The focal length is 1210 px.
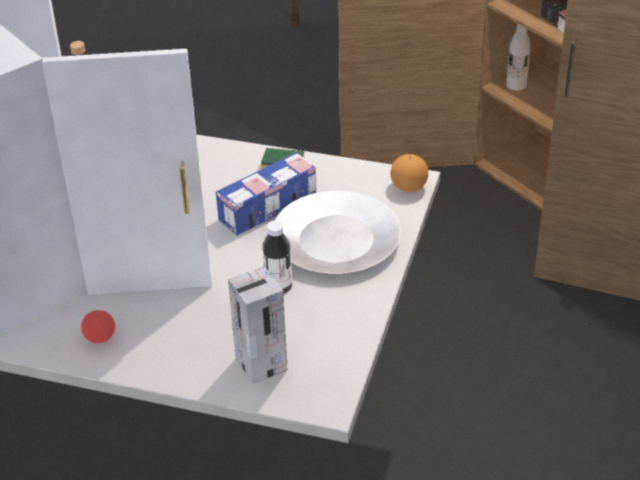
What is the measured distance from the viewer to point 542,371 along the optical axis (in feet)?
10.178

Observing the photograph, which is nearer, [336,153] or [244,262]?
[244,262]

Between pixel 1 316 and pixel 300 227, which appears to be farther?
pixel 300 227

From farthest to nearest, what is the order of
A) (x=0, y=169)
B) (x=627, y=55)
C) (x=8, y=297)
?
1. (x=627, y=55)
2. (x=8, y=297)
3. (x=0, y=169)

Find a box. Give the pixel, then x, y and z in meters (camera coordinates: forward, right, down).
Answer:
(265, 193), at (2.490, -0.112, -0.095)

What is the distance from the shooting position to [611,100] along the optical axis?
2.941 m

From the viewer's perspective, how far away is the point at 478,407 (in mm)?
3014

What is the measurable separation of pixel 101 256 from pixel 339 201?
1.745 ft

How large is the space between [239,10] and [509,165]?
134.5 centimetres

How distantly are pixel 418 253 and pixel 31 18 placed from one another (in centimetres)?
144.2

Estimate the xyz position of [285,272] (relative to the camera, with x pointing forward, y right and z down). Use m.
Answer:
(2.332, -0.066, 0.062)

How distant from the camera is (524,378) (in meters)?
3.085

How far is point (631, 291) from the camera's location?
129.26 inches

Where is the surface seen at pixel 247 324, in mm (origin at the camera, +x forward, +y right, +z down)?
(2089, -125, 145)

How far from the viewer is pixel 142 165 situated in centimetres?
218.1

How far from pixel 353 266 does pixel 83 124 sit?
2.006 ft

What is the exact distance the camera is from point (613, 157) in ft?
9.972

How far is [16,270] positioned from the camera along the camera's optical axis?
223.1 cm
